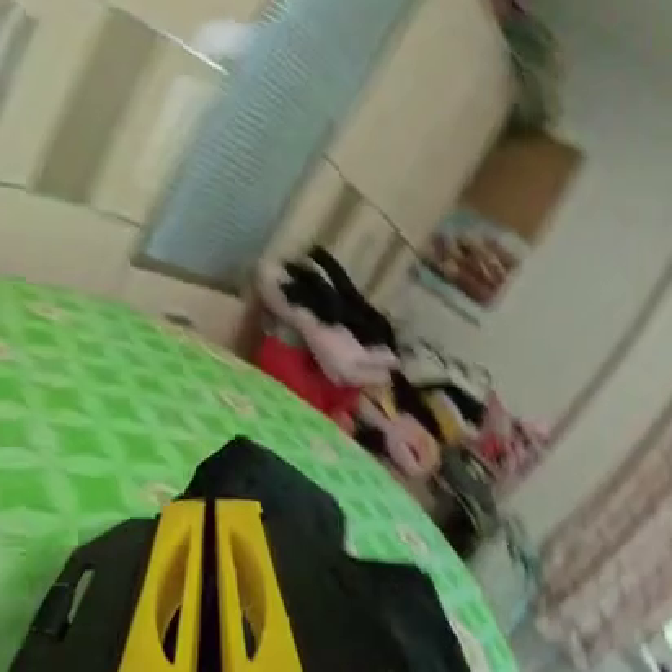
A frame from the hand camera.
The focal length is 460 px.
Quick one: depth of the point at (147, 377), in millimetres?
Looks like 742 mm.
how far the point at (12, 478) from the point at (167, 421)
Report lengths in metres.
The distance is about 0.301 m.
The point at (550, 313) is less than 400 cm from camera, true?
Yep.
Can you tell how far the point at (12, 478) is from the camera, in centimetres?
Looks like 34.9 cm.
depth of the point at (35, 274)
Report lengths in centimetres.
That's 102.9 cm.
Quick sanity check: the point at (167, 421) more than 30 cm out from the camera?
Yep.
